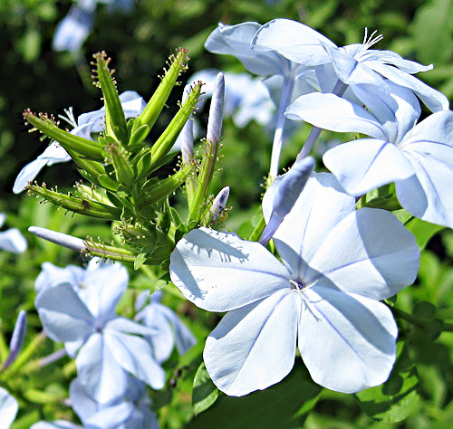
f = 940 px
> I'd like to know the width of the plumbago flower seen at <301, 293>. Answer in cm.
Around 2.5cm.
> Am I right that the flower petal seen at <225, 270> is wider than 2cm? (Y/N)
N.
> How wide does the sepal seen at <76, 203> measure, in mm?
Around 2mm.
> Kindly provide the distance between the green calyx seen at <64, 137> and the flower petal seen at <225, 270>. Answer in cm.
Around 2.4cm.
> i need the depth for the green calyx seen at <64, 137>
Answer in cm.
Around 10.6cm.
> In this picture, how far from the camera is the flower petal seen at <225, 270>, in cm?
Around 10.7cm.
